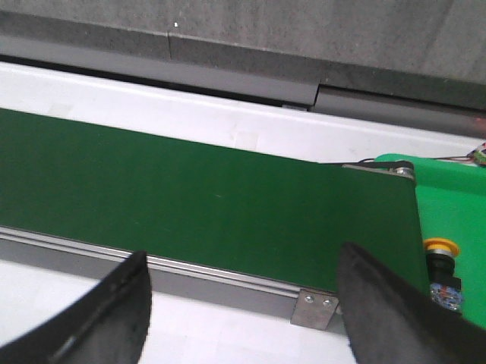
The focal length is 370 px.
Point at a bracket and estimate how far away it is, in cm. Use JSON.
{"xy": [314, 307], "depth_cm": 33.3}
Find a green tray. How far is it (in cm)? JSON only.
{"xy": [451, 197], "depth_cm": 47.8}
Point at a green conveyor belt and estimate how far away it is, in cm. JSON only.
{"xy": [190, 197], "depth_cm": 37.6}
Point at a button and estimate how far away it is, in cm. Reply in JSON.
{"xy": [442, 258], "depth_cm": 38.4}
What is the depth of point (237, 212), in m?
0.37
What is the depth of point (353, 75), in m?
0.52
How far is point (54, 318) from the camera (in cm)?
7.7
